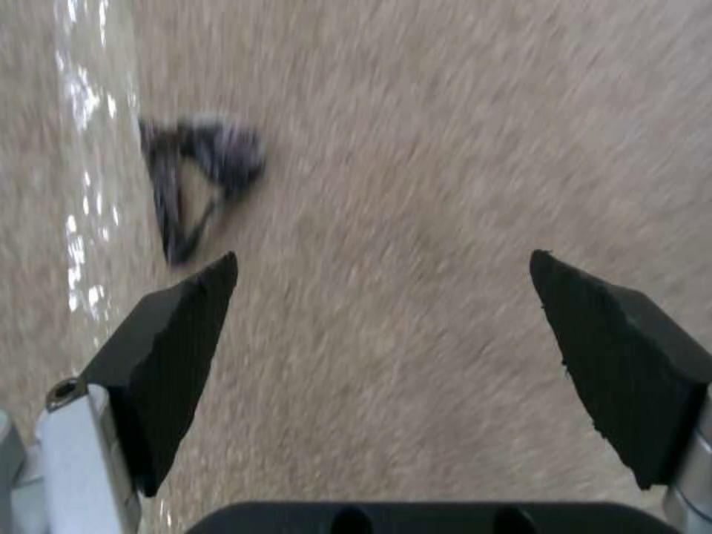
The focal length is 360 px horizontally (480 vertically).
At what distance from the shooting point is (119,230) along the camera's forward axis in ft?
0.589

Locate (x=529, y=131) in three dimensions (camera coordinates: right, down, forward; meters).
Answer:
(0.092, -0.055, 0.190)

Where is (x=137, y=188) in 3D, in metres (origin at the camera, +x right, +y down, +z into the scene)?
(-0.111, -0.031, 0.183)

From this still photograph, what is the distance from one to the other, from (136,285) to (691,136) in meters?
0.292

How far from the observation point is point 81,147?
18.5cm

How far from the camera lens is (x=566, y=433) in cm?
16.9

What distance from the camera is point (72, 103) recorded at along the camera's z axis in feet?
0.616

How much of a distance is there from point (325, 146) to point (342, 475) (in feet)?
0.397

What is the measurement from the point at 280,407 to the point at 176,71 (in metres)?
0.142

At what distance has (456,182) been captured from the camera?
18.6cm

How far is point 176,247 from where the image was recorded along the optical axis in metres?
0.177

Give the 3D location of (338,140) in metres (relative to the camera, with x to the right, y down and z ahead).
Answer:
(-0.009, -0.051, 0.188)

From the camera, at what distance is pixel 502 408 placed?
17.1 cm

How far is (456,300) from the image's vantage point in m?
0.178

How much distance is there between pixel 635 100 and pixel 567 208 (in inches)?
2.45

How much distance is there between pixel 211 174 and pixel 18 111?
105mm

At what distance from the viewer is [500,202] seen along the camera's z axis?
185mm

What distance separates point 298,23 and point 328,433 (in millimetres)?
161
